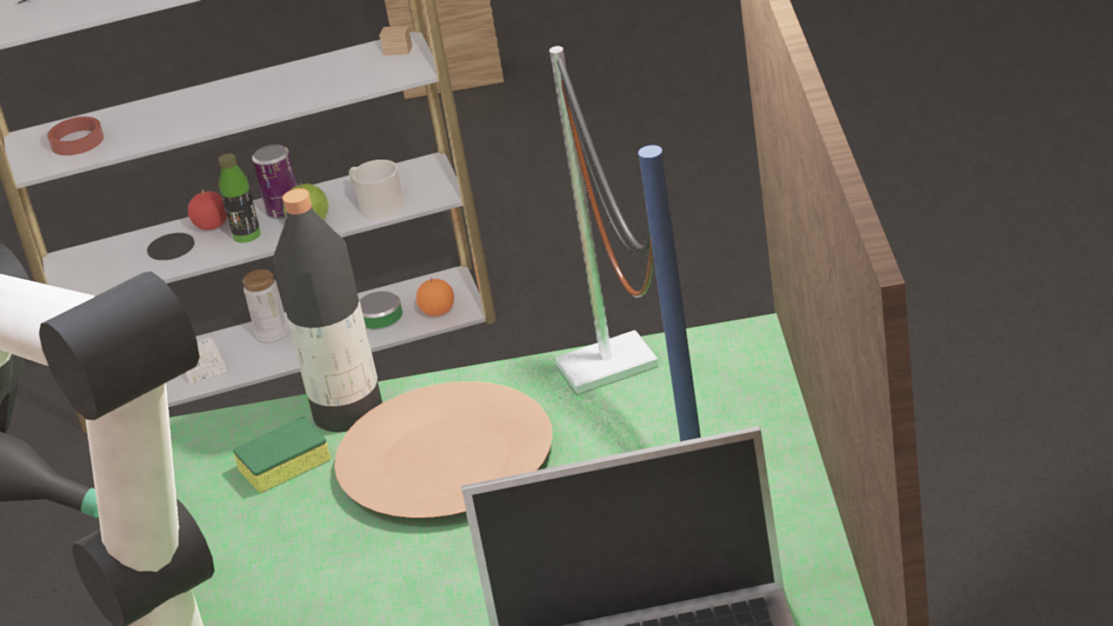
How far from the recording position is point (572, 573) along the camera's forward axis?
2.376 metres

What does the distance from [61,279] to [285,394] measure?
44.7 centimetres

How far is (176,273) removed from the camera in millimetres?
4027

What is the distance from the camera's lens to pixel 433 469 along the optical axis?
2683 mm

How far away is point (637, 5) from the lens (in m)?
5.221

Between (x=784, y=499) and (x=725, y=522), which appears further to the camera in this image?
(x=784, y=499)

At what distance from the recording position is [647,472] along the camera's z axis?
92.09 inches

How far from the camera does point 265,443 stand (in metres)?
2.726

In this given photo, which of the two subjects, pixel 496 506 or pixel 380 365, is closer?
pixel 496 506

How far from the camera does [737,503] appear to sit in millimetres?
2365

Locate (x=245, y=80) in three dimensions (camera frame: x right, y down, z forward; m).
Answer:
(-0.550, -0.412, 4.046)

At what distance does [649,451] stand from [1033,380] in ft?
5.485

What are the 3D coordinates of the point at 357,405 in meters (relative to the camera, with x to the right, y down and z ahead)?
(-0.240, 0.112, 2.762)

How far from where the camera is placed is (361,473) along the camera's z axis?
8.805ft

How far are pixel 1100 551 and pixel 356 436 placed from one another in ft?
4.290

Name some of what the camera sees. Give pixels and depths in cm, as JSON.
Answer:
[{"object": "bottle", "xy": [324, 317], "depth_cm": 268.5}]

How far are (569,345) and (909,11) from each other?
4.458 ft

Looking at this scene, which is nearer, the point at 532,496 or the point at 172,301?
the point at 172,301
